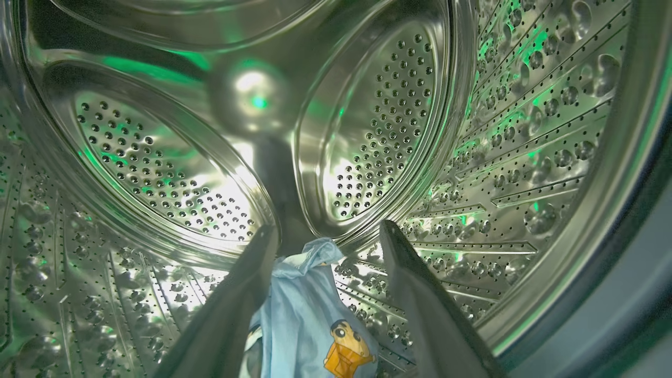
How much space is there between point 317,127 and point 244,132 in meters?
0.094

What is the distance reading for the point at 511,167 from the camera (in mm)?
254

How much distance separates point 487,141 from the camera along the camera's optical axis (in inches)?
11.41

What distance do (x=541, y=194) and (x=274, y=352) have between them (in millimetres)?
253

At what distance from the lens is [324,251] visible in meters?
0.229

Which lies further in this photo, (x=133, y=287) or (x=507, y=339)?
(x=133, y=287)

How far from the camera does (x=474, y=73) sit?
0.307 metres

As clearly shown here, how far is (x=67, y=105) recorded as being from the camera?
11.84 inches

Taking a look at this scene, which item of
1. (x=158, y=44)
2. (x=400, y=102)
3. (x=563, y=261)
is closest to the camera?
(x=563, y=261)

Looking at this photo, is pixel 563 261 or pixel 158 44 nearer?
pixel 563 261

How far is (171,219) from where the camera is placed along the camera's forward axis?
15.69 inches

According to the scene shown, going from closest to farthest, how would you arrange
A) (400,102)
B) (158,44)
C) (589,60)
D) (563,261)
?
(563,261) → (589,60) → (158,44) → (400,102)

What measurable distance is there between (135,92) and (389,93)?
0.320 m

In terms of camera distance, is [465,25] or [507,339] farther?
[465,25]

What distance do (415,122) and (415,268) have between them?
0.327 m

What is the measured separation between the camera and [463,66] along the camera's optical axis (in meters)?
0.323

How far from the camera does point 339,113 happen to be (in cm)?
34.0

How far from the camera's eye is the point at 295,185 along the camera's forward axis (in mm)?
369

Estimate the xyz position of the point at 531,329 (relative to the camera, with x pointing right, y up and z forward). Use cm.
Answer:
(8.3, -6.2, 10.6)

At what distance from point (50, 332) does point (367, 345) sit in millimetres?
293

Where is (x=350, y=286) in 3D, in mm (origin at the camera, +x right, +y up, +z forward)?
(23, -148, 369)

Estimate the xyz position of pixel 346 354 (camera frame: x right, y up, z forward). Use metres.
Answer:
(0.010, -0.144, 0.215)
